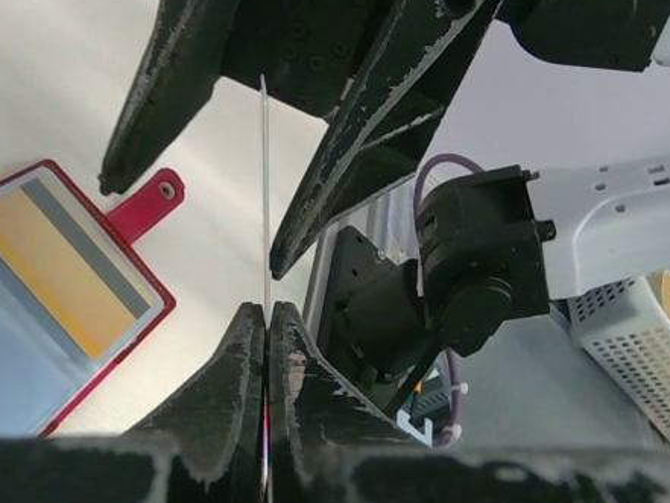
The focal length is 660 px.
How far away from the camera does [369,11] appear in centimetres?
19.8

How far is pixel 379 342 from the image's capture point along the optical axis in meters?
0.424

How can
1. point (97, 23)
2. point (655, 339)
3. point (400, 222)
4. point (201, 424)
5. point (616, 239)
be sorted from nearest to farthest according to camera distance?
point (201, 424)
point (616, 239)
point (97, 23)
point (400, 222)
point (655, 339)

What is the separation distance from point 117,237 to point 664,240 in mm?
287

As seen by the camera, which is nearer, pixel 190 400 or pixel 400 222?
pixel 190 400

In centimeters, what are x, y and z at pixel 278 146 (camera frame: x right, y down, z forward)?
(-4.6, -8.4, 52.2)

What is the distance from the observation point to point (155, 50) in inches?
6.31

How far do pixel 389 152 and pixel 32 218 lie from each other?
0.603 feet

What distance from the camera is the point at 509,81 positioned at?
657 millimetres

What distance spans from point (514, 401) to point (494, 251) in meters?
0.286

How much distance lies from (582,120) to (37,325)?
57.4cm

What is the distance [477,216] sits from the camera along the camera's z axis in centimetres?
37.8

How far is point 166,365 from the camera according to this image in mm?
329

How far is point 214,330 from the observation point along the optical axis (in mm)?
367

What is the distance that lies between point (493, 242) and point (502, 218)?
0.063ft

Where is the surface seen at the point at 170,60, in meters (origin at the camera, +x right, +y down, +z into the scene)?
(-0.041, -0.048, 0.161)

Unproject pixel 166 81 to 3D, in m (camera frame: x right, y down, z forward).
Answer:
(-0.043, -0.043, 0.161)

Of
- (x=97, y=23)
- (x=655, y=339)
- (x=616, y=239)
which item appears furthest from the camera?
(x=655, y=339)

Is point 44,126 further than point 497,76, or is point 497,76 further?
point 497,76

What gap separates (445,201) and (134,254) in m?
0.183

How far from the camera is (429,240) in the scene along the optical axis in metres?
0.395

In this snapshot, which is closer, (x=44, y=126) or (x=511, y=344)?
(x=44, y=126)

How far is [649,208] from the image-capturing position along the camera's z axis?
13.86 inches
